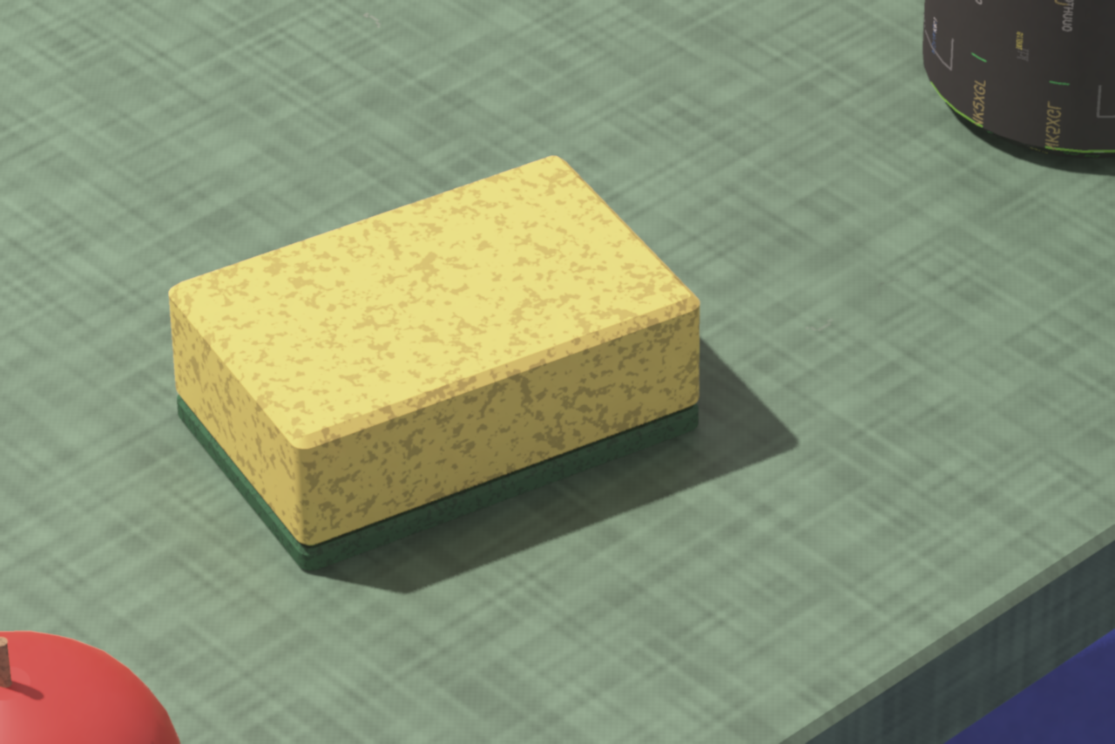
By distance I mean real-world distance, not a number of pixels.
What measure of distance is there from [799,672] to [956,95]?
7.44 inches

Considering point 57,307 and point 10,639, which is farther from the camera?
point 57,307

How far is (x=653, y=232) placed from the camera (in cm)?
109.1

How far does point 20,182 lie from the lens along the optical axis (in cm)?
110.7

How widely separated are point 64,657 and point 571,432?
0.515 ft

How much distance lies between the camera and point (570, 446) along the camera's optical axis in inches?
40.08

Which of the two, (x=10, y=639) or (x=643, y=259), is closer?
(x=10, y=639)

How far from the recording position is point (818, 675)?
3.200 feet

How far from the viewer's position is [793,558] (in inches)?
39.51

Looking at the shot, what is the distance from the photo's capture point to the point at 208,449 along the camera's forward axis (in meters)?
1.03

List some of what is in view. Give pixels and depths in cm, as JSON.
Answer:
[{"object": "sponge", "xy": [434, 361], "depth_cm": 99.9}]

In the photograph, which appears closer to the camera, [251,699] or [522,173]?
[251,699]

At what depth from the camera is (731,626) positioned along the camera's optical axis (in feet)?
3.24

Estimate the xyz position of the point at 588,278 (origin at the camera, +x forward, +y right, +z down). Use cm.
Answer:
(102.0, 0.6, -2.0)

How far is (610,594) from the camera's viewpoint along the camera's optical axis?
39.18 inches

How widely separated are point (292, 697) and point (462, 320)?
90 millimetres

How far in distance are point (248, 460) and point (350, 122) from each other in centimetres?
14.0

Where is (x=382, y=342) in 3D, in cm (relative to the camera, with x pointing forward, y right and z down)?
(100.3, -3.6, -0.6)
